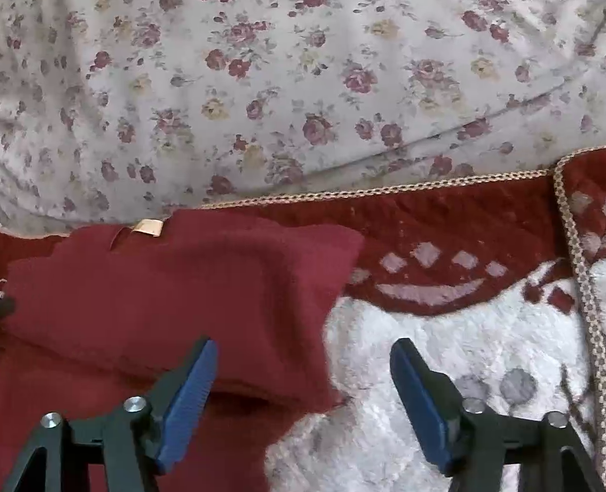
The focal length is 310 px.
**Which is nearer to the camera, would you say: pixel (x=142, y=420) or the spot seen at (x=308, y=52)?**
Pixel (x=142, y=420).

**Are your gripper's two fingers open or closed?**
Open

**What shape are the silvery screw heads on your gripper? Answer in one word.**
Round

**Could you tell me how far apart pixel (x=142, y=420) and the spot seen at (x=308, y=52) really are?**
Approximately 29.4 cm.

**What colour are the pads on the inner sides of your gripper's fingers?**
The pads on your gripper's fingers are blue.

